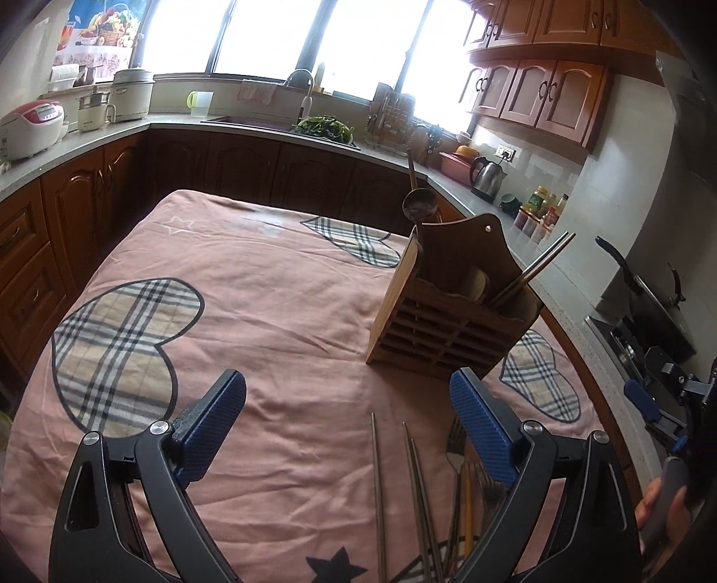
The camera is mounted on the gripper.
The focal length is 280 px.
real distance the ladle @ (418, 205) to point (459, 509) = 0.283 metres
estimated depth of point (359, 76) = 1.456 metres
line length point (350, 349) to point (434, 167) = 1.663 metres
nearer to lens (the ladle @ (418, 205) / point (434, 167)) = the ladle @ (418, 205)
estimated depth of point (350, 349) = 0.302 metres
